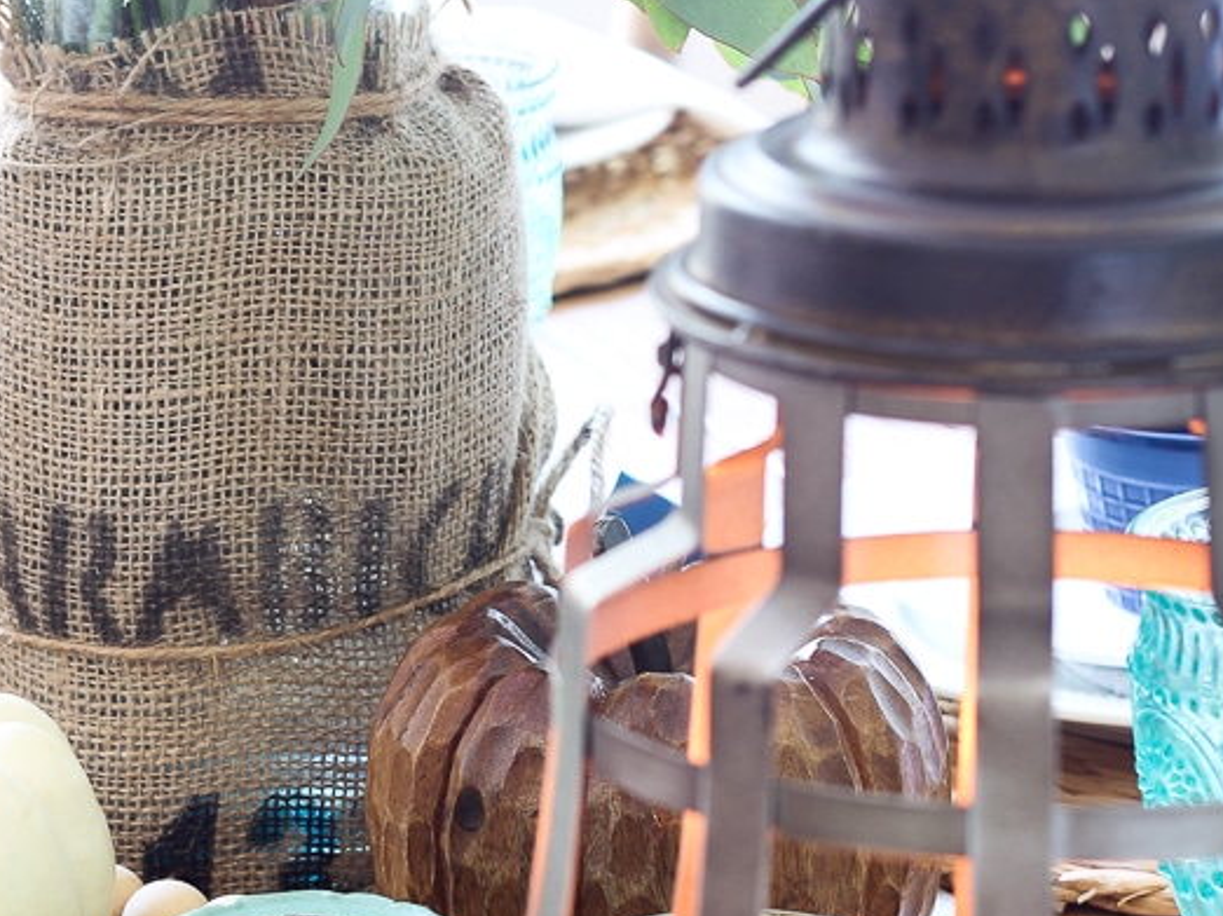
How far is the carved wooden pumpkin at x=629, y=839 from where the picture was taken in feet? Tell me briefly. Around 3.9 feet.
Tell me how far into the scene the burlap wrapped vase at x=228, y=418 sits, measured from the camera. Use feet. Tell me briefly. 4.1 feet.
